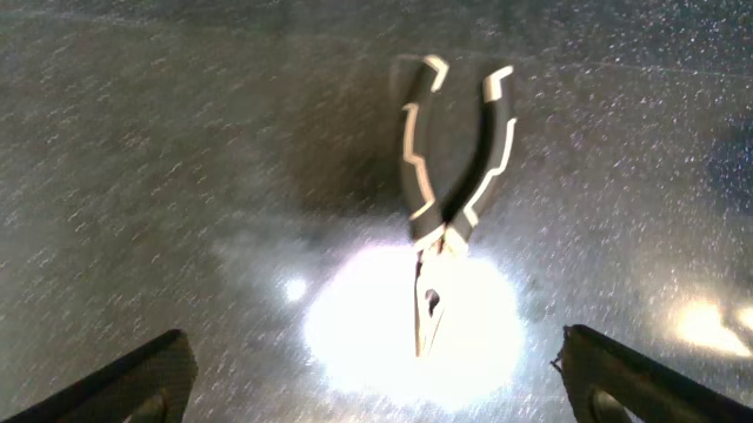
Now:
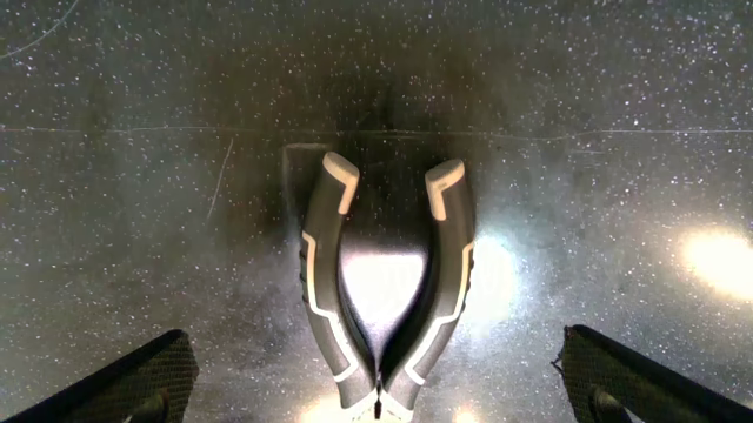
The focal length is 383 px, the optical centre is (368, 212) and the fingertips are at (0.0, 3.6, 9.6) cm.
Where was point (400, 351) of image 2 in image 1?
[460, 200]
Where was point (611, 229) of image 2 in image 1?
[603, 131]
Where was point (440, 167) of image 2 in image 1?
[495, 71]
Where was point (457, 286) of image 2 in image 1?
[503, 147]
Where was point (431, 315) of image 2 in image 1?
[485, 168]
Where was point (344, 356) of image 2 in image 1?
[423, 195]
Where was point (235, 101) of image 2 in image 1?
[369, 24]
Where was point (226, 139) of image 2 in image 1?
[360, 48]
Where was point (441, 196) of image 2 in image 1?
[499, 82]
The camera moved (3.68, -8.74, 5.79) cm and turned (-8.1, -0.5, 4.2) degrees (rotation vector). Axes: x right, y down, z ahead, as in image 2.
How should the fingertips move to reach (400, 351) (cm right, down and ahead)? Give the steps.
Match in image 1: (460, 200)
Lens distortion: small
With the camera's turn undone = (460, 200) rotated by (8.1, 0.5, -4.2) degrees = (462, 138)
Shift in y = 138 - 351 = -213 px
Pixels from centre = 138 - 212 = -74 px
Depth = (focal length * move down - pixels from centre * move ahead) / shift = (383 * (-8.74) - (-74) * 5.79) / (-213) = (-3347.42 - (-428.46)) / (-213) = -2918.96 / (-213) = 13.7 cm
Right of the camera = (x - centre x) * depth / focal length = (400 - 368) * 13.7 / 383 = 1.1 cm
Down from the camera = (y - centre y) * depth / focal length = (351 - 212) * 13.7 / 383 = 5.0 cm
Offset = (right, down, depth) - fingertips = (1.1, 5.0, 13.7) - (0.0, 3.6, 9.6) = (1.1, 1.4, 4.1) cm
Between the fingers? no
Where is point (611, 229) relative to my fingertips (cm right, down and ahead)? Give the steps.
Match in image 1: (603, 131)
Lens distortion: small
With the camera's turn undone = (603, 131) rotated by (8.1, 0.5, -4.2) degrees = (609, 53)
Shift in y = 53 - 229 = -176 px
Pixels from centre = 53 - 212 = -159 px
Depth = (focal length * move down - pixels from centre * move ahead) / shift = (383 * (-8.74) - (-159) * 5.79) / (-176) = (-3347.42 - (-920.61)) / (-176) = -2426.81 / (-176) = 13.8 cm
Right of the camera = (x - centre x) * depth / focal length = (611 - 368) * 13.8 / 383 = 8.8 cm
Down from the camera = (y - centre y) * depth / focal length = (229 - 212) * 13.8 / 383 = 0.6 cm
Offset = (right, down, depth) - fingertips = (8.8, 0.6, 13.8) - (0.0, 3.6, 9.6) = (8.8, -3.0, 4.2) cm
Between the fingers? no
